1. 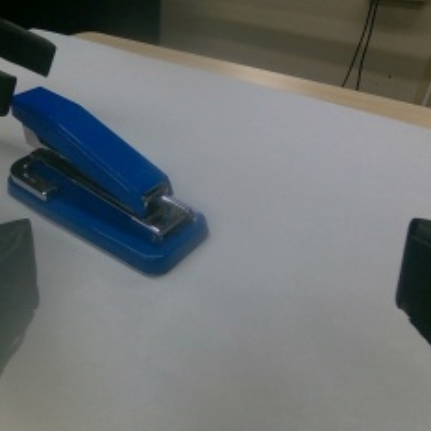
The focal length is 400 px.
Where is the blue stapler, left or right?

left

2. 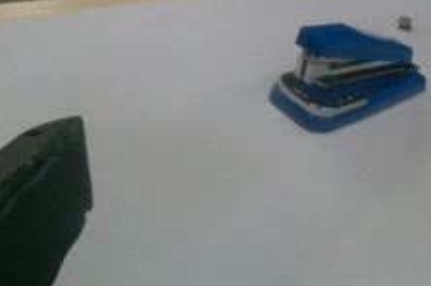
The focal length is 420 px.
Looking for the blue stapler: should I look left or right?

right

